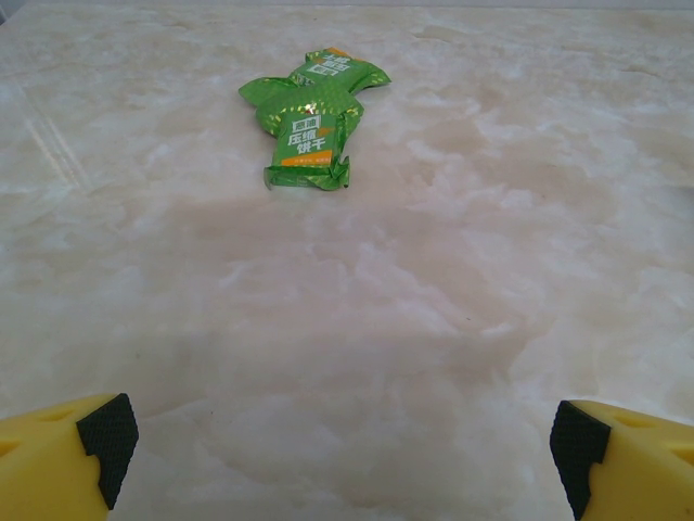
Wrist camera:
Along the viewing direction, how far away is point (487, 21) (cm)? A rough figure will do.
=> about 37 cm
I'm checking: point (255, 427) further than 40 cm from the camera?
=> nope
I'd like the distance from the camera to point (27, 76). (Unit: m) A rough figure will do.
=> about 0.30 m
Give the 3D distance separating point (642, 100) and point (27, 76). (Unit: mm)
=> about 434 mm
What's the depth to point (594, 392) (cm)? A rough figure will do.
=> about 16 cm
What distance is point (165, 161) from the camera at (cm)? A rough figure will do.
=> about 24 cm
